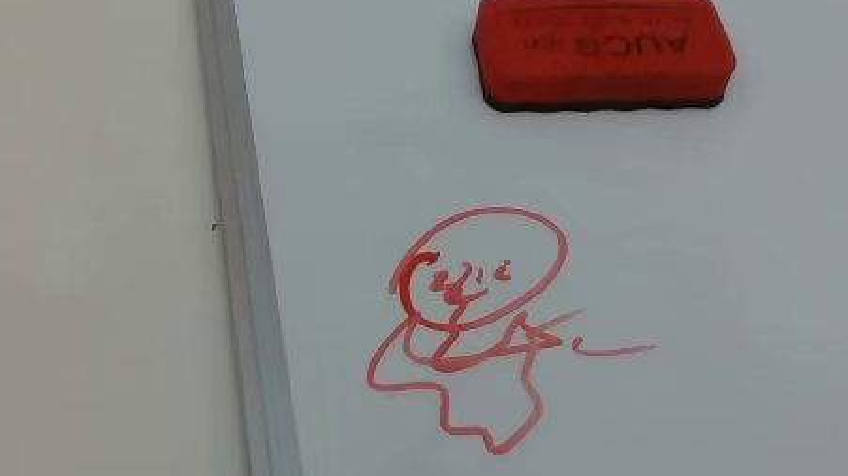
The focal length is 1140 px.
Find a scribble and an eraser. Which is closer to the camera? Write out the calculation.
Scribble: pixel (472, 303), depth ≈ 42.4 cm
Eraser: pixel (553, 49), depth ≈ 49.1 cm
Depths: 42.4 < 49.1
Closer to the camera: scribble
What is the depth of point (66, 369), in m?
0.397
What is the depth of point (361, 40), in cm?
51.5
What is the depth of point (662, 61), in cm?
49.1
